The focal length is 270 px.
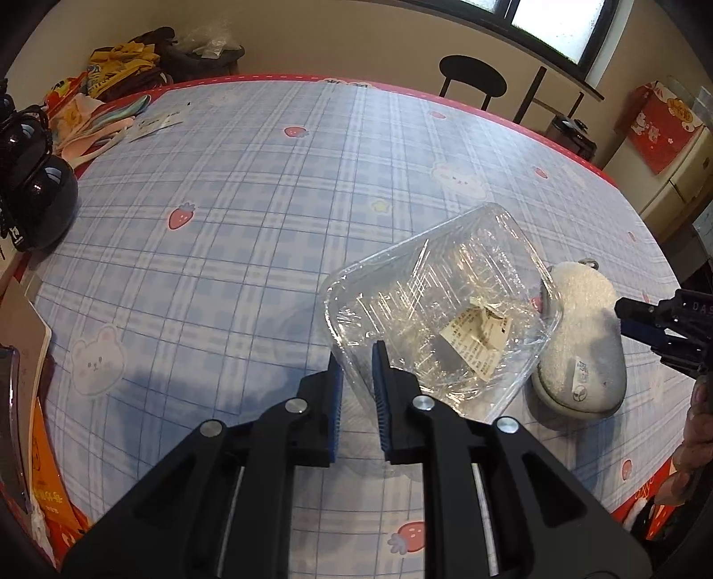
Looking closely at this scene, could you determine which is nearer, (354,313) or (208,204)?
(354,313)

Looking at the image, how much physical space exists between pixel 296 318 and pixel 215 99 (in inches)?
14.96

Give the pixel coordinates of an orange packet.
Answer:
[40, 446]

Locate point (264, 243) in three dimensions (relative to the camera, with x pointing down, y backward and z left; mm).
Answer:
(-31, -193, 67)

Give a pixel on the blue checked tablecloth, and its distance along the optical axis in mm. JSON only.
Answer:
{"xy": [223, 223], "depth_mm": 197}

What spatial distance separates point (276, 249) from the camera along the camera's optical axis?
19.2cm

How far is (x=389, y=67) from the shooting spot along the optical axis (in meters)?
0.885

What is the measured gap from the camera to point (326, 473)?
127 millimetres

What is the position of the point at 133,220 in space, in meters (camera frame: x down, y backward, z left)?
(-0.061, -0.187, 0.206)

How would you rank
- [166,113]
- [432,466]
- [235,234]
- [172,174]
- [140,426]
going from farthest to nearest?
[166,113] > [172,174] > [235,234] > [140,426] > [432,466]

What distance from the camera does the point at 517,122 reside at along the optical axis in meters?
1.108

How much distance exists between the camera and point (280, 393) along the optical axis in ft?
0.477

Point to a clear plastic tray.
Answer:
[439, 307]

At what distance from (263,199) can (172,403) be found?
171 millimetres

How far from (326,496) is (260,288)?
0.447 ft

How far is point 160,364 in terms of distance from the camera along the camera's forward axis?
13.9 cm

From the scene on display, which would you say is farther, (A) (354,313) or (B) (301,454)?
(A) (354,313)

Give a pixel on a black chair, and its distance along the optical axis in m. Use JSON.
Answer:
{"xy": [473, 80], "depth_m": 0.689}

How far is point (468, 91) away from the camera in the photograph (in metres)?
0.996

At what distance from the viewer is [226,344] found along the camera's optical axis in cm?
15.4

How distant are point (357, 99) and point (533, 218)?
0.955 ft
